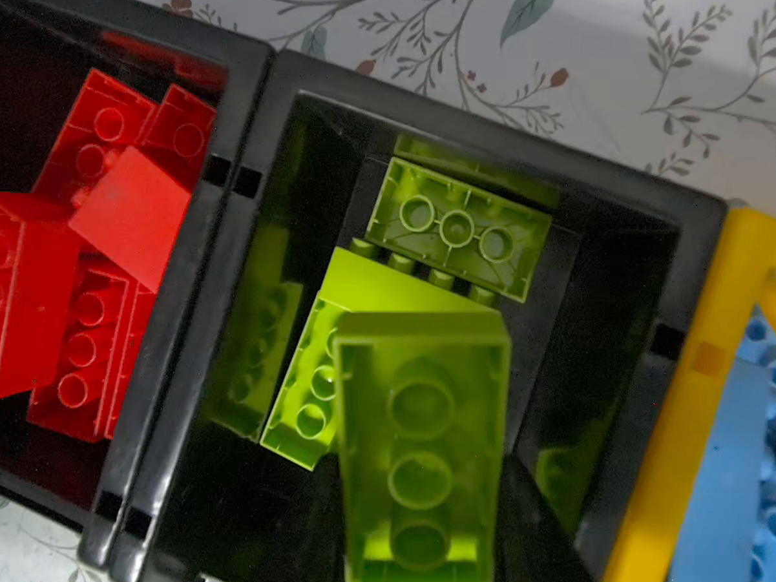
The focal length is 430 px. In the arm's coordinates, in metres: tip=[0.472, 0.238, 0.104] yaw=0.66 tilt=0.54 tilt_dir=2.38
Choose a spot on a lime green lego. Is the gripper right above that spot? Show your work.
Lime green lego: pixel (422, 389)
Where the gripper would land: (428, 480)
Offset right in the picture ≈ -0.001 m
Offset up in the picture ≈ 0.022 m
Picture right, in the arm's axes = (cos(yaw), sin(yaw)) = (cos(0.66), sin(0.66)) = (0.790, 0.613)
Picture up, in the arm's axes = (-sin(yaw), cos(yaw)) = (-0.613, 0.790)
Move = offset right × picture right + offset up × picture up = -0.001 × (0.790, 0.613) + 0.022 × (-0.613, 0.790) = (-0.014, 0.017) m
New position = tip + move = (0.472, 0.238) + (-0.014, 0.017) = (0.458, 0.255) m
Length of the move = √((-0.014)² + 0.017²) = 0.022 m
Lined up (within 0.02 m)? 0.022 ≥ 0.02, so no
